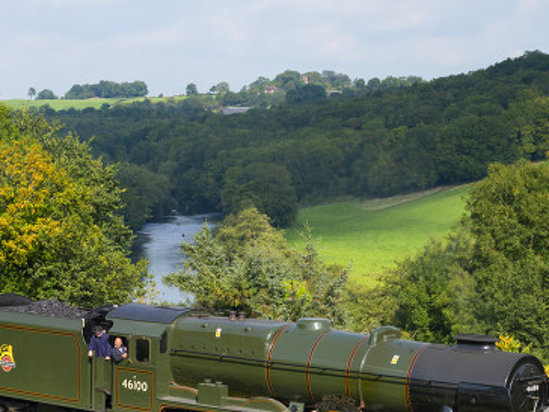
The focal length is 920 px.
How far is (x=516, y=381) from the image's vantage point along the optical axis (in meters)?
16.7

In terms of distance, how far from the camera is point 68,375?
2175cm

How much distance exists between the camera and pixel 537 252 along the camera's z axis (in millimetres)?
65748

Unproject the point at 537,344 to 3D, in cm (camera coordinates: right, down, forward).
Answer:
(1348, 715, 4751)

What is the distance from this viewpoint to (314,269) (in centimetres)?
3827

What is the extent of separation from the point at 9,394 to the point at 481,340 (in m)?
11.9

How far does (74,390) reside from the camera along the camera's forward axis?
71.2 feet

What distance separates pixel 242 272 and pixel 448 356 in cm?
1593

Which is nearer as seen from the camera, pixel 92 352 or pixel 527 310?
pixel 92 352

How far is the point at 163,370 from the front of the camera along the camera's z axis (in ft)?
67.8

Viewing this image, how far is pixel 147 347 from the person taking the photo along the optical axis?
20.8 meters

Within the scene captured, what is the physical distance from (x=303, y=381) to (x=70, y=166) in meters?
35.9

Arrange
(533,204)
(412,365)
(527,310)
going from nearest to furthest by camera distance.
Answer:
1. (412,365)
2. (527,310)
3. (533,204)

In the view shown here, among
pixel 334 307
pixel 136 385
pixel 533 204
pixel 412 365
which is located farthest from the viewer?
pixel 533 204

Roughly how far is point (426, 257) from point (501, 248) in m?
5.51

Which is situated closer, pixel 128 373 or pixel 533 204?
pixel 128 373

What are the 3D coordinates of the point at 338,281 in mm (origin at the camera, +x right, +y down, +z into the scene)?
(2577, 3061, 37157)

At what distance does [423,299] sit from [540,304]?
14.7 m

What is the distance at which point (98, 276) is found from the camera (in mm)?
38019

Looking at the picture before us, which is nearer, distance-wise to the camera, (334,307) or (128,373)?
(128,373)

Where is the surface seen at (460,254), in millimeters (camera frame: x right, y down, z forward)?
(13754, 3625, 68740)

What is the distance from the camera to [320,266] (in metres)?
38.9

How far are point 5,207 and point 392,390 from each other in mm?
24273
